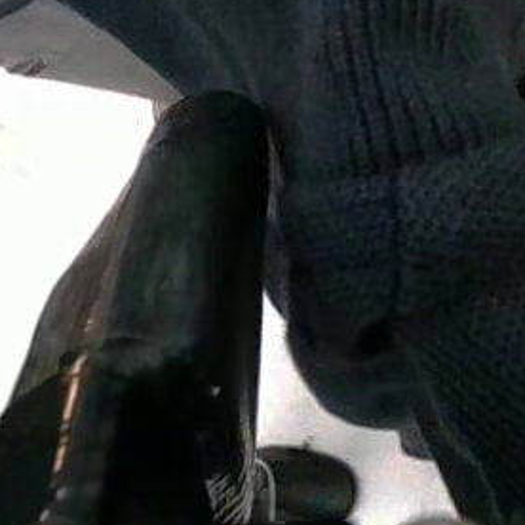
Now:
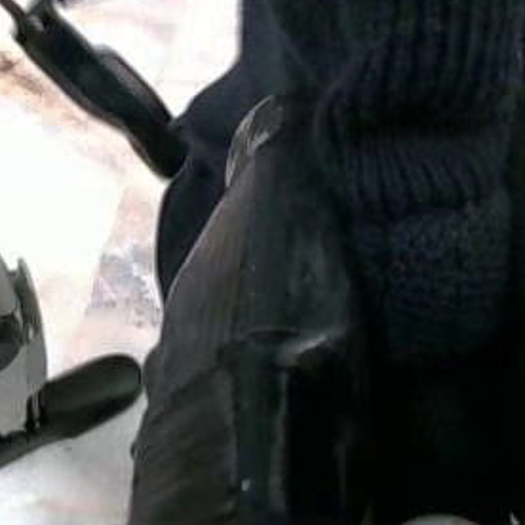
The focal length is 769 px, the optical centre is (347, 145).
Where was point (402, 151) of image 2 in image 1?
moved
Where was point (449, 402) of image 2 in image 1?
moved
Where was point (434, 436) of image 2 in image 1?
moved
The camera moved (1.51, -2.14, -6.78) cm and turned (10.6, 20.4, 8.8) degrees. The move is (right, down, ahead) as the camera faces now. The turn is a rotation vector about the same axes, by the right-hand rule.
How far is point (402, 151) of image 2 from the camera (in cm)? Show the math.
Match in image 1: it moved, so can't triangulate
Depth by eye ≈ 6.4 cm
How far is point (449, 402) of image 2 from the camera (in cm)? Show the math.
Match in image 1: it moved, so can't triangulate
Depth by eye ≈ 6.5 cm
